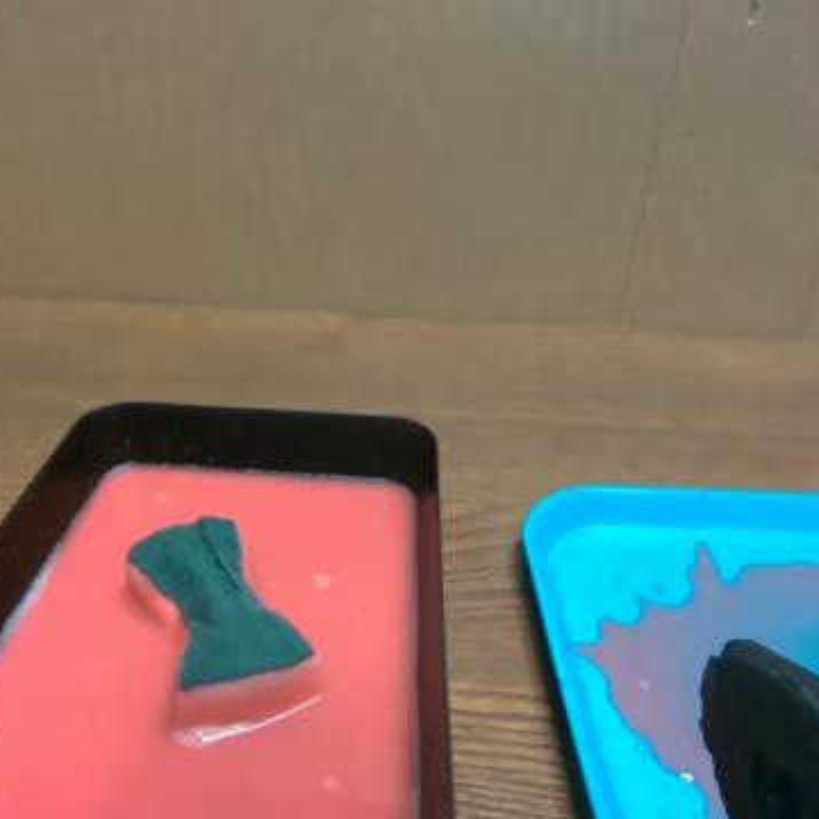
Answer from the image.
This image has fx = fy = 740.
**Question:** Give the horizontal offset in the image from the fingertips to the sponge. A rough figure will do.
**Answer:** Left by 4 centimetres

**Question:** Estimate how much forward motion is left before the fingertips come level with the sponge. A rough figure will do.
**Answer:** 13 centimetres

